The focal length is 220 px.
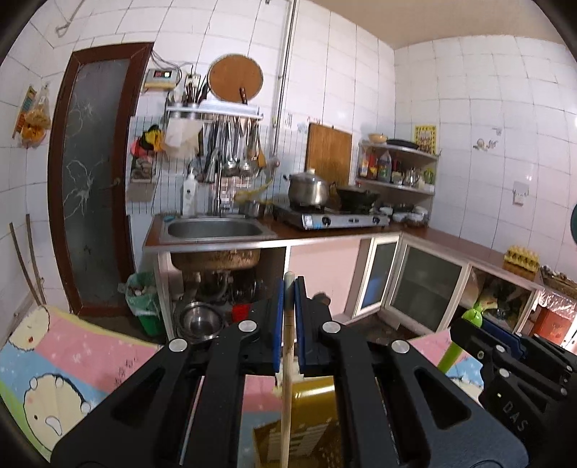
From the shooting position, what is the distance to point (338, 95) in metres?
1.571

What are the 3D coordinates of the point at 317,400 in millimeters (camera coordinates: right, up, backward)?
(18, -111, -112)

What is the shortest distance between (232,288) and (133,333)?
76.3 centimetres

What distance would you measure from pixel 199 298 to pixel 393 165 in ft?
5.986

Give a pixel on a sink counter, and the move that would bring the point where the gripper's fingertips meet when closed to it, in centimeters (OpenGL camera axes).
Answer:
[216,230], offset (-35.1, 2.6, -92.4)

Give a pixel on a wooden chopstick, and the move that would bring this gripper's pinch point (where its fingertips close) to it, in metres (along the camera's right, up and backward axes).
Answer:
(286,378), offset (-0.001, -0.041, 0.035)

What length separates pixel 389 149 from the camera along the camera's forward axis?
5.562 ft

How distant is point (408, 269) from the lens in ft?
4.589

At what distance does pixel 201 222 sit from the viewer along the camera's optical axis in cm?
111.8

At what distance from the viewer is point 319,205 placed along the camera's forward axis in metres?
1.250

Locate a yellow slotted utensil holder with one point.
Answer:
(307, 421)

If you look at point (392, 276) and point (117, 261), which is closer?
point (117, 261)

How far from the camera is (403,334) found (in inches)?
54.03

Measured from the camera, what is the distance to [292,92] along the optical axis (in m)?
1.383

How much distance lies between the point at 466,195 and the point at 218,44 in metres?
2.182

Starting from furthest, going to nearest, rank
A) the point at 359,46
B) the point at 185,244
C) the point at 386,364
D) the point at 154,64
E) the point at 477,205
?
the point at 359,46 > the point at 477,205 > the point at 154,64 > the point at 185,244 > the point at 386,364

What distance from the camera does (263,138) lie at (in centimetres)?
137.3

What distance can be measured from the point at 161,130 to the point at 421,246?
171.9cm

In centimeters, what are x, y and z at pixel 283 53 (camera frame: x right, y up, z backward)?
(-3.4, 128.3, -125.3)

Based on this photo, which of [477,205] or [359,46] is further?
[359,46]
